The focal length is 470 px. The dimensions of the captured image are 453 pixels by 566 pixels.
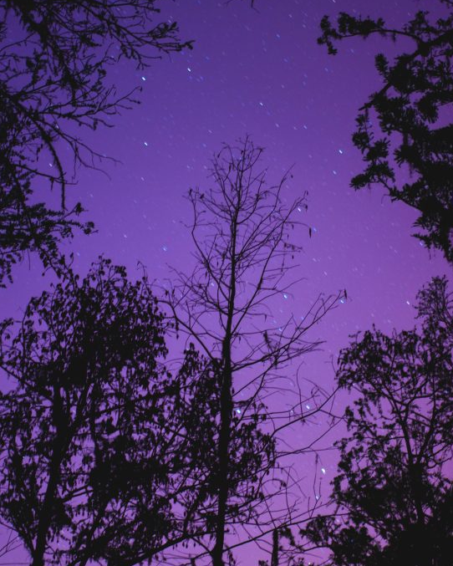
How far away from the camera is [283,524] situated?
5.34 m

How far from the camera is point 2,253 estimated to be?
783 cm

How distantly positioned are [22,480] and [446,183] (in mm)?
8408

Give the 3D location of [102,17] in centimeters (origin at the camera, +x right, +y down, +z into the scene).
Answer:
(-120, -258, 452)

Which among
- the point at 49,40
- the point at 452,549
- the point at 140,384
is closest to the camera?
the point at 49,40

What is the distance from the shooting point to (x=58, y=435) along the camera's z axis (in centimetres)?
864

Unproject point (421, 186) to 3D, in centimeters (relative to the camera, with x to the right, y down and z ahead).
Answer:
(298, -147, 709)

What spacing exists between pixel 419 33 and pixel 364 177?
8.59ft

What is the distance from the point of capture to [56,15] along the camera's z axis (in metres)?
4.35

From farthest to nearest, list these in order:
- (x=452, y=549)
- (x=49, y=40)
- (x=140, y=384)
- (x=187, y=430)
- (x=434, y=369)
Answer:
(x=434, y=369) → (x=452, y=549) → (x=140, y=384) → (x=187, y=430) → (x=49, y=40)

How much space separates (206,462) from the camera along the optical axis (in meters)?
6.37

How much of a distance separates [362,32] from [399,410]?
31.4 feet

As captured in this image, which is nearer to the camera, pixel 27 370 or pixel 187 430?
pixel 187 430

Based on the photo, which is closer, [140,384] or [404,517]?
[140,384]

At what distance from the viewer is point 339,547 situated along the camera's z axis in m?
9.56

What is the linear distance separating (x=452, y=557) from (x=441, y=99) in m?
10.00

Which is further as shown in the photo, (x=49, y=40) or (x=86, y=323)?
(x=86, y=323)

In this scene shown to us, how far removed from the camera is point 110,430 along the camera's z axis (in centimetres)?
863

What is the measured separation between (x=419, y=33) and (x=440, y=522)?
10375 mm

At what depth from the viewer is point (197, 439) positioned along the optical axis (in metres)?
6.86

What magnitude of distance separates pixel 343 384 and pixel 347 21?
30.8 ft

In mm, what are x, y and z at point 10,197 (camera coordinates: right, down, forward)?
(-3411, -1359, 7557)

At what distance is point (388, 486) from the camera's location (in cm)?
1225
